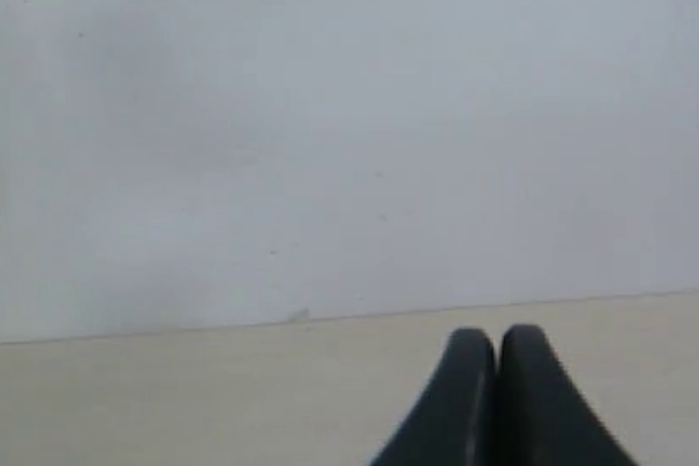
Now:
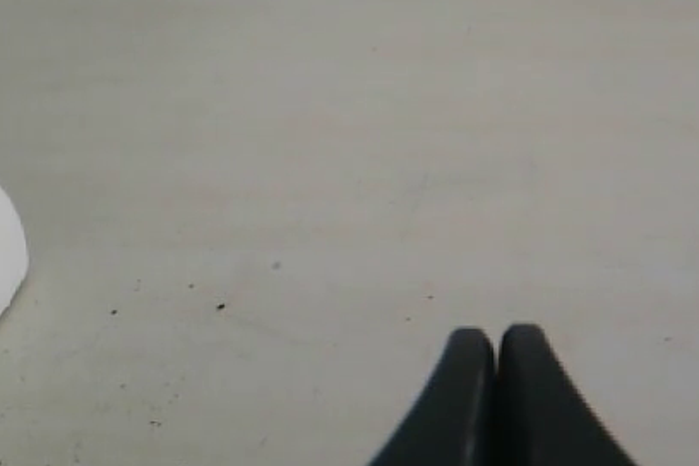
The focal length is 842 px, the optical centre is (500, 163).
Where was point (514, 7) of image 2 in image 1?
hidden
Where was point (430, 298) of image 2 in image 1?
out of view
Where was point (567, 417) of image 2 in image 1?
on the gripper
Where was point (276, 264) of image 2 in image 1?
out of view
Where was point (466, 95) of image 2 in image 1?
out of view
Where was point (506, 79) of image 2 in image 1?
hidden
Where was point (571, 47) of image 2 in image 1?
hidden
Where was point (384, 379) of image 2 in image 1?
out of view
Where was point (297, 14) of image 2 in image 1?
[312, 382]
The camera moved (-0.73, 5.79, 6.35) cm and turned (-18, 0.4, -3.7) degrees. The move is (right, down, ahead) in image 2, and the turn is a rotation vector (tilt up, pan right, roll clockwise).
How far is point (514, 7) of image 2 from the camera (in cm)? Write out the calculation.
In image 1: hidden, so can't triangulate
Estimated depth ≈ 60.8 cm
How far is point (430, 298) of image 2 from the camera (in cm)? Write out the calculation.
In image 1: out of view, so can't triangulate
Estimated depth ≈ 37.8 cm
